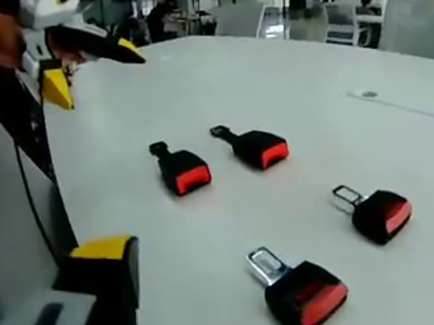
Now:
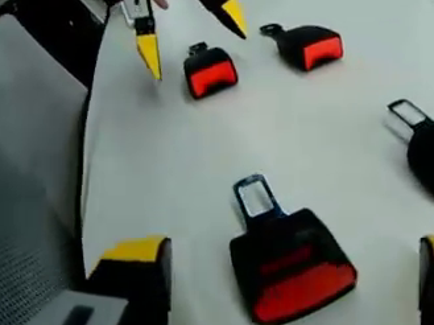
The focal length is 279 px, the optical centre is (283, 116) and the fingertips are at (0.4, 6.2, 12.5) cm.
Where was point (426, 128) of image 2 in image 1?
[361, 202]
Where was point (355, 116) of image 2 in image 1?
[308, 201]
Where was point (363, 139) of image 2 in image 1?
[317, 215]
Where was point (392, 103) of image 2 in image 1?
[335, 189]
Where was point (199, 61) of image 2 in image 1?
[174, 162]
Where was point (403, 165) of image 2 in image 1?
[350, 227]
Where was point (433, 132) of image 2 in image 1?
[366, 204]
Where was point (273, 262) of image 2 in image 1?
[302, 291]
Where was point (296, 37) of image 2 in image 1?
[248, 141]
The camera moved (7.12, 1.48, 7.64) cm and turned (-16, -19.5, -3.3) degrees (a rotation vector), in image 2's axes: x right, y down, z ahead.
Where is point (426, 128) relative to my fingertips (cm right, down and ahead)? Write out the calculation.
In image 1: (361, 202)
Lens distortion: too large to triangulate
Depth ≈ 15.6 cm
Right of the camera ≈ 8.9 cm
Down from the camera ≈ 0.7 cm
From the fingertips = (right, down, depth) − fingertips = (8.9, 0.7, 15.6) − (0.4, 6.2, 12.5) = (8.5, -5.5, 3.1) cm
Is that point where the fingertips would close? no
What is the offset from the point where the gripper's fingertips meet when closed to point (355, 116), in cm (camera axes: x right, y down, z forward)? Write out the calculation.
In image 1: (308, 201)
Lens distortion: small
Corrected for the turn = (308, 201) rotated by (16, 19.5, 3.3) degrees = (405, 128)
Parallax in x = 405 − 355 = 50 px
Pixels from centre = 405 − 283 = 122 px
Depth = (focal length × move right − pixels from centre × move ahead) / parallax = (279 × 7.12 − 122 × 7.64) / 50 = (1986.48 − 932.08) / 50 = 1054.4 / 50 = 21.1 cm
Right of the camera = (x − centre x) × depth / focal length = (355 − 283) × 21.1 / 279 = 5.4 cm
Down from the camera = (y − centre y) × depth / focal length = (116 − 116) × 21.1 / 279 = 0.0 cm
From the fingertips = (right, down, depth) − fingertips = (5.4, 0.0, 21.1) − (0.4, 6.2, 12.5) = (5.0, -6.2, 8.6) cm
Is that point where the fingertips would close? no
